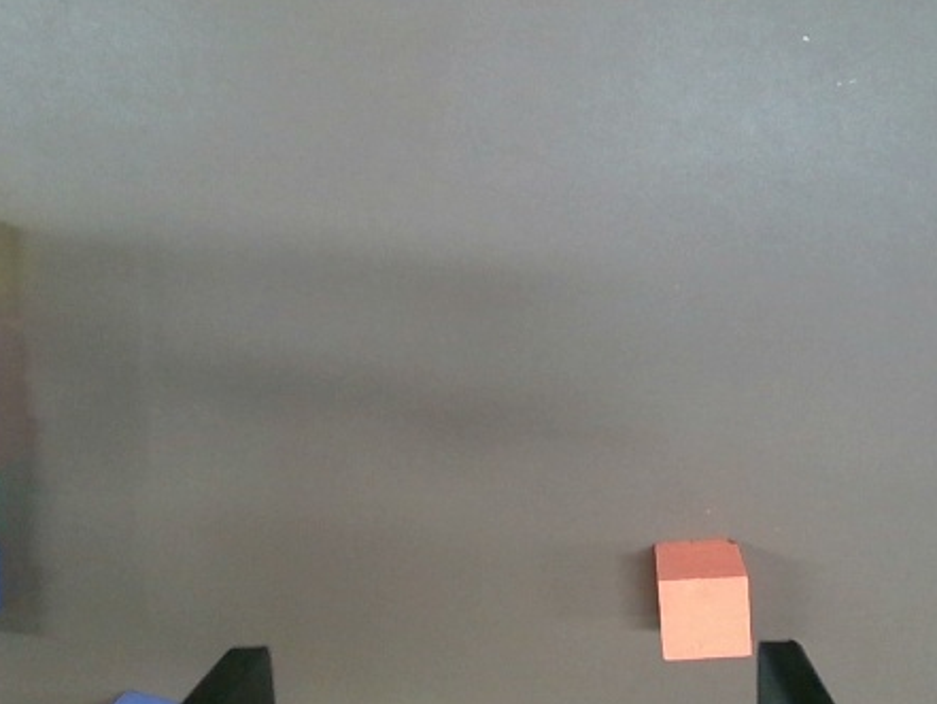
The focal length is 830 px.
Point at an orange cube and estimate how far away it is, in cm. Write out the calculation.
Location: (702, 575)
Opposite edges: (700, 540), (708, 659)
Size in pixels = sqrt((708 - 700)^2 + (659 - 540)^2) = 119 px
Real size ≈ 8.1 cm
Depth = focal length * real size / size in pixels = 830 * 8.1 / 119 = 56.5 cm
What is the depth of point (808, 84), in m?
0.527
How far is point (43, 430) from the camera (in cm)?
60.7
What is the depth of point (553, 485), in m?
0.597
